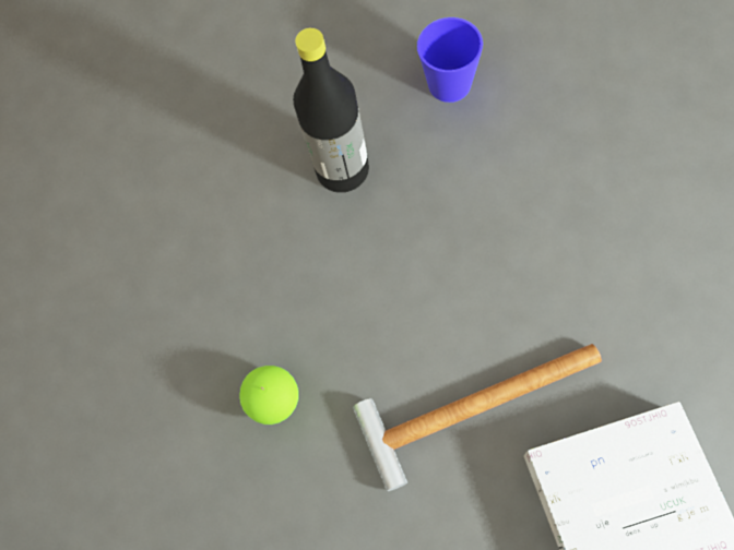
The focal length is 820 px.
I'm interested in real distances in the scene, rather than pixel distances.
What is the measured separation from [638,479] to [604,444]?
0.051 meters

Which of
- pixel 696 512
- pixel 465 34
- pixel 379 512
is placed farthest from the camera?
pixel 465 34

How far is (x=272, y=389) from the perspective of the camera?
99.1 centimetres

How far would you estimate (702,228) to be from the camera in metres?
1.080

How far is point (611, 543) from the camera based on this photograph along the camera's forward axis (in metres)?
0.914

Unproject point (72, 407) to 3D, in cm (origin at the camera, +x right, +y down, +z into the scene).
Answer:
(-39.1, 17.6, 107.4)

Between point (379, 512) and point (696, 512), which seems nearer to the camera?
point (696, 512)

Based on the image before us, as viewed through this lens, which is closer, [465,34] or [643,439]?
[643,439]

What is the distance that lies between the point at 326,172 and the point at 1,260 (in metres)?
0.487

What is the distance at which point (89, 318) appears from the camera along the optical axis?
1.115 m

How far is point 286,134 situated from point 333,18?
20.8 centimetres

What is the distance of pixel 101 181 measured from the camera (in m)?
1.186

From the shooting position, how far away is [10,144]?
48.10 inches

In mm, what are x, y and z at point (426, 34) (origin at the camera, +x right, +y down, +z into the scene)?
(80, -326, 1115)

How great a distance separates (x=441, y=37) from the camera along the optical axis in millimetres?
1139

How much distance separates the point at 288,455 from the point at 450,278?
1.018 feet

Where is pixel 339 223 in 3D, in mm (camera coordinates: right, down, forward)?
(-39, -72, 1129)

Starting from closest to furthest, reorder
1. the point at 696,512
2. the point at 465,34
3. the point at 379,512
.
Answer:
the point at 696,512 → the point at 379,512 → the point at 465,34

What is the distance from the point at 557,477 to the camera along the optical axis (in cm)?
94.3

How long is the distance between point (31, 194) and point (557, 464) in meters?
0.823

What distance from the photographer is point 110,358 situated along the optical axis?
109.2 cm

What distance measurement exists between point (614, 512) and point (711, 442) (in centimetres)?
16.2
